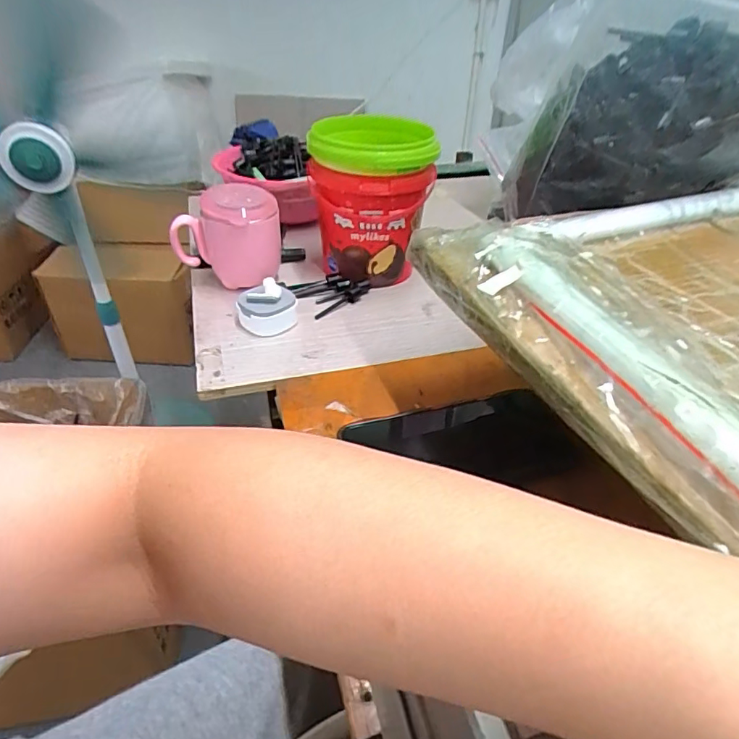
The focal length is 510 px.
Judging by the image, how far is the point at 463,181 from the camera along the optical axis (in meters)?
0.91

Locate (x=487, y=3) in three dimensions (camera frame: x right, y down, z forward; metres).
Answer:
(0.353, -1.088, 1.505)

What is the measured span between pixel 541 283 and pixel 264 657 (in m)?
0.37

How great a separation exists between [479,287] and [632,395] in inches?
4.55

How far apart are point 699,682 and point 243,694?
0.40 meters

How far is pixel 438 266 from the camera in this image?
331 millimetres

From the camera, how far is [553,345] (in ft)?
0.82

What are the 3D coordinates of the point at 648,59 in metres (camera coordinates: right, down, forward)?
(0.229, -0.255, 0.415)

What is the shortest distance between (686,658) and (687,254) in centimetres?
32.0

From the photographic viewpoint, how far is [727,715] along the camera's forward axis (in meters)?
0.08

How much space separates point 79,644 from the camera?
552mm

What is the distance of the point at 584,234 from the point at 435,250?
0.10 m

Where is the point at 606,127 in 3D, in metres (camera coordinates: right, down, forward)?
(0.185, -0.189, 0.396)

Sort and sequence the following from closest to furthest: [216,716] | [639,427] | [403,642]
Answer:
[403,642] < [639,427] < [216,716]

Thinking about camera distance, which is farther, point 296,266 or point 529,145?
point 296,266

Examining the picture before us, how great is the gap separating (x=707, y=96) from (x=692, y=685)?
0.41 m

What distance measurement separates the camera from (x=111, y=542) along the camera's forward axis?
15.1 cm

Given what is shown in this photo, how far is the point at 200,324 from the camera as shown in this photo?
1.664 ft

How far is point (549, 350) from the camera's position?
0.25m

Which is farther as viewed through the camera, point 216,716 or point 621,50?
point 621,50

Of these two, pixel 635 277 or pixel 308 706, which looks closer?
pixel 635 277

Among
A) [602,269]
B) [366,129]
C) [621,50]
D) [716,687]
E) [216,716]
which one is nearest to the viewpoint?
[716,687]

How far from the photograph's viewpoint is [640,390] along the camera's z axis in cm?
20.7
